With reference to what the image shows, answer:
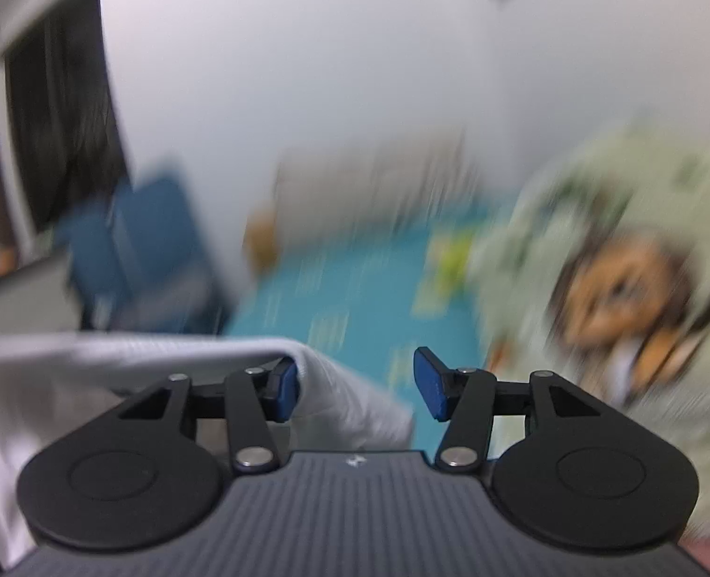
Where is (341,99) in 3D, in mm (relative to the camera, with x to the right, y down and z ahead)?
(-50, -702, 1167)

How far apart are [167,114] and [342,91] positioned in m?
0.725

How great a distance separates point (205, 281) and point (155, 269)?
0.278m

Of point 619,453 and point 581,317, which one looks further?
point 581,317

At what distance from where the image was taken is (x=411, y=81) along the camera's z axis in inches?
45.33

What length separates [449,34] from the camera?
108.5cm

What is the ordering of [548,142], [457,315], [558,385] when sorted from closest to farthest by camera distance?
1. [558,385]
2. [457,315]
3. [548,142]

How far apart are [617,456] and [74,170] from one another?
198.4 cm

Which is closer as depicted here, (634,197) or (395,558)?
(395,558)

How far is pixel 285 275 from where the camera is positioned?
3.586 feet

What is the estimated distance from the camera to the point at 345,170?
111.9cm

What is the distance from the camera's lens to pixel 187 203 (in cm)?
124.9

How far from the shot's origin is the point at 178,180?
4.004ft

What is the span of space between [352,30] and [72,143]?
1.445 m

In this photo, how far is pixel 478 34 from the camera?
1.056 meters

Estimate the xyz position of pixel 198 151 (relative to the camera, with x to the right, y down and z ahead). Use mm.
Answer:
(-620, -536, 1209)

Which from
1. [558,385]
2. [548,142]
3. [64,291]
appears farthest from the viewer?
[548,142]

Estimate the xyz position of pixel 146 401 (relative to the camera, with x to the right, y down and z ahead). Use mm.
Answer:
(-54, 30, 75)

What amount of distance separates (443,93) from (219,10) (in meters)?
0.993

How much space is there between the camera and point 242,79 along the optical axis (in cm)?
112.3

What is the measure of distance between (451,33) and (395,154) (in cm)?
60.6

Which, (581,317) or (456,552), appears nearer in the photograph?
(456,552)

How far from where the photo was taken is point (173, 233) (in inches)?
49.62
